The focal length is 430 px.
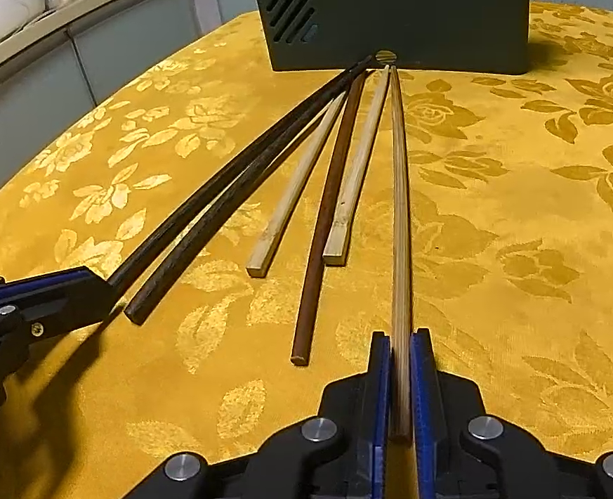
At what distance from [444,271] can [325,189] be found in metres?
0.073

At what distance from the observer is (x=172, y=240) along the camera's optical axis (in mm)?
197

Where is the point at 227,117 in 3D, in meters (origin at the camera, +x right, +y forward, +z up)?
(-0.058, 0.293, 0.091)

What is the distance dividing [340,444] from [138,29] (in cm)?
110.9

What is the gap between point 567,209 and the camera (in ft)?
0.518

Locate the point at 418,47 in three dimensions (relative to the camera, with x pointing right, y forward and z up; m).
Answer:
(0.077, 0.284, 0.148)

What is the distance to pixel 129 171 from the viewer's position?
0.267 m

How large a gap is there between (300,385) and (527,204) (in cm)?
11.9

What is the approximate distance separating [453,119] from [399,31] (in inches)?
3.97

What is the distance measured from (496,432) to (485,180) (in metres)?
0.137

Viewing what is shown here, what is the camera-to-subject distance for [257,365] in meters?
0.139

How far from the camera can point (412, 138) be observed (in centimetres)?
22.2

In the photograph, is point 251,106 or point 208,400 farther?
point 251,106

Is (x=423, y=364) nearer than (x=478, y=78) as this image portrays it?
Yes

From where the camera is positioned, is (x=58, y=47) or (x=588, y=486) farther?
(x=58, y=47)

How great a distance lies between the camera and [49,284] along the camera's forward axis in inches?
5.88

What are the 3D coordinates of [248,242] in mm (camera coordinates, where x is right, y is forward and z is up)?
(-25, 186, 3)

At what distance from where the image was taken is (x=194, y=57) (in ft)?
1.460

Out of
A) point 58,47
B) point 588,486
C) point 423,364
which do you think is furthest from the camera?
point 58,47

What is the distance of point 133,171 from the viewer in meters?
0.266

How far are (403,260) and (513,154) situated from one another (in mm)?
92

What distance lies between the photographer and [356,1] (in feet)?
0.907

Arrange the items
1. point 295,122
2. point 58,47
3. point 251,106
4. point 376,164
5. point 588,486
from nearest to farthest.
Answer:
point 588,486 < point 376,164 < point 295,122 < point 251,106 < point 58,47
